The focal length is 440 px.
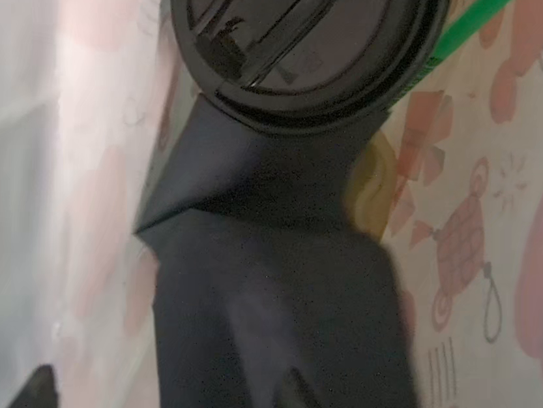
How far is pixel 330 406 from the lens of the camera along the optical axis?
0.10m

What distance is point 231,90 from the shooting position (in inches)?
5.43

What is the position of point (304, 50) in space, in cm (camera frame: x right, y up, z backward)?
(0.9, 4.3, -13.1)

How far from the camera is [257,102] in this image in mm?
139

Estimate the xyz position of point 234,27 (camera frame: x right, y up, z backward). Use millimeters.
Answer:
(-11, 51, -131)

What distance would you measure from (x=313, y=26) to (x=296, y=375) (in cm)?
8.5

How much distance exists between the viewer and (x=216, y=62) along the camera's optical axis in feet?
0.44

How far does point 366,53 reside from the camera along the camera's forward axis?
0.13m

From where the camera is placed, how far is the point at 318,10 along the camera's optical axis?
0.415ft

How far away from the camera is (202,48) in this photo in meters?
0.13

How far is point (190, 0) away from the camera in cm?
13.0

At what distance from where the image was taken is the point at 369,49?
5.12 inches

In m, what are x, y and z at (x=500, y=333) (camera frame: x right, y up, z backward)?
(0.065, -0.035, -0.162)
